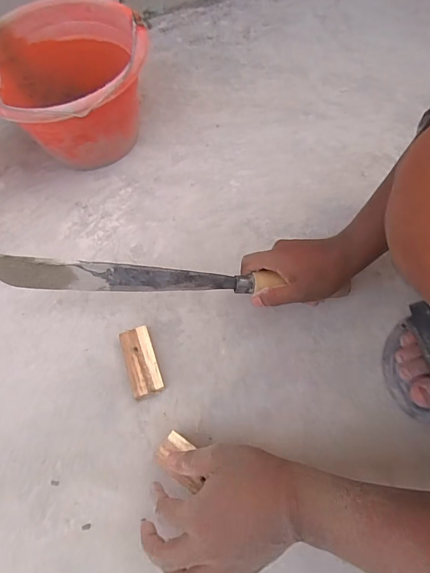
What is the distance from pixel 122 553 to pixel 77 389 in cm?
17.8

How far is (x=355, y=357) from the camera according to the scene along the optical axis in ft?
1.55

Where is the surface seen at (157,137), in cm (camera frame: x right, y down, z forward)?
(-9.9, -25.6, 63.8)

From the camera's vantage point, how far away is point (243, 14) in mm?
762

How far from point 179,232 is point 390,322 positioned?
0.31m

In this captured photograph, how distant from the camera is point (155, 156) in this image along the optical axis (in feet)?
2.04

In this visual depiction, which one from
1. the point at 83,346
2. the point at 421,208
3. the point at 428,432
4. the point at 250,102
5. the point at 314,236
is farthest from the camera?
the point at 250,102

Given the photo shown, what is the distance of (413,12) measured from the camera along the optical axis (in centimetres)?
73.6

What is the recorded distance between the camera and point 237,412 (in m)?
0.45

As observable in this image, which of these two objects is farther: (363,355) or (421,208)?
(363,355)

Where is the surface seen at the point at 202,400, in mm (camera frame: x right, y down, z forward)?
(-16, 135, 460)

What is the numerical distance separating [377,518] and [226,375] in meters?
0.24

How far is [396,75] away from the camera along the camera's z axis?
2.167ft

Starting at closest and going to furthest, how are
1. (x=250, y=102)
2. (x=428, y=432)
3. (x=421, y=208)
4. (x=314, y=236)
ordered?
(x=421, y=208)
(x=428, y=432)
(x=314, y=236)
(x=250, y=102)

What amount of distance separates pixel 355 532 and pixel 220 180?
47.6 cm

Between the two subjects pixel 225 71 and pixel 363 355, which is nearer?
pixel 363 355

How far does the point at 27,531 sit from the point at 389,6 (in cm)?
105.1

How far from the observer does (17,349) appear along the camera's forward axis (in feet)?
1.61

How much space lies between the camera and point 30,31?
56.0cm

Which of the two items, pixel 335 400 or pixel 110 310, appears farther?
pixel 110 310

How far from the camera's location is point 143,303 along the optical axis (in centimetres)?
50.9

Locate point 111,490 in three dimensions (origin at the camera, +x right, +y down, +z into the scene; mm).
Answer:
(-114, 222, 425)

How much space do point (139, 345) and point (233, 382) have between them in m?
0.12
